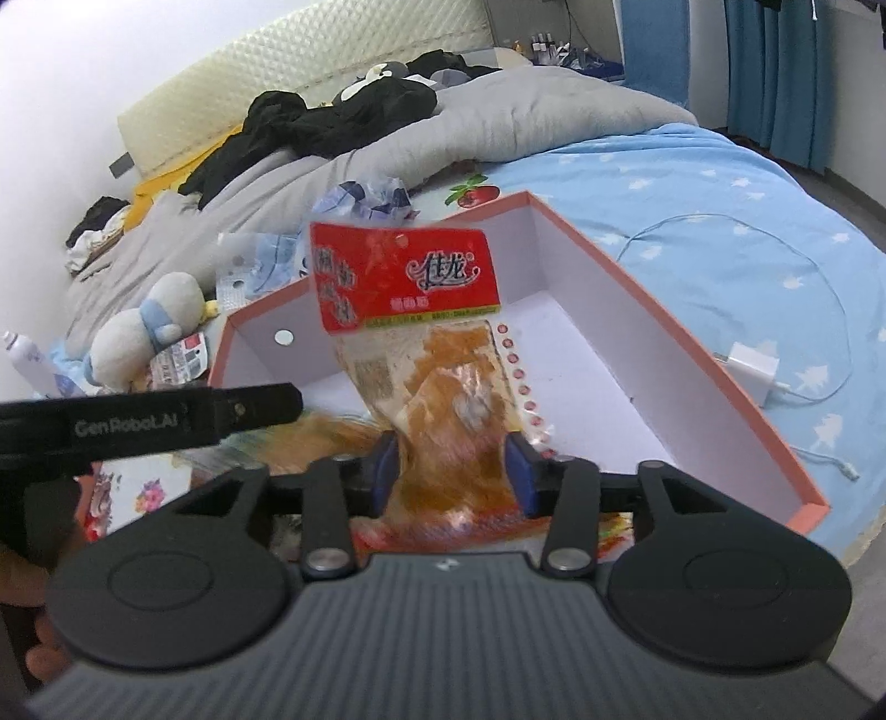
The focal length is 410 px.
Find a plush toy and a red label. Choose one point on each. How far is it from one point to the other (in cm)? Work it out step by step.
Plush toy: at (167, 316), depth ≈ 51.6 cm
Red label: at (374, 276), depth ≈ 15.7 cm
Gap across the image ≈ 39.8 cm
Depth gap = 51.6 - 15.7 = 35.9 cm
Total distance = √(gap across the image² + depth gap²) = √(39.8² + 35.9²) = 53.6 cm
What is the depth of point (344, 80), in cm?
154.7
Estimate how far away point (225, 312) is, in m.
0.59
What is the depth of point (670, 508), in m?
0.07
